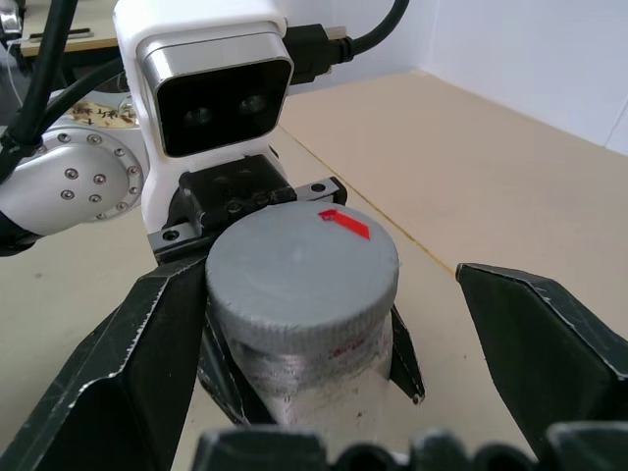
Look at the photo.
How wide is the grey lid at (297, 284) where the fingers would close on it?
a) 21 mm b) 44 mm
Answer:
b
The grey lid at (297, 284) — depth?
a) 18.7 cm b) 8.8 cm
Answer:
b
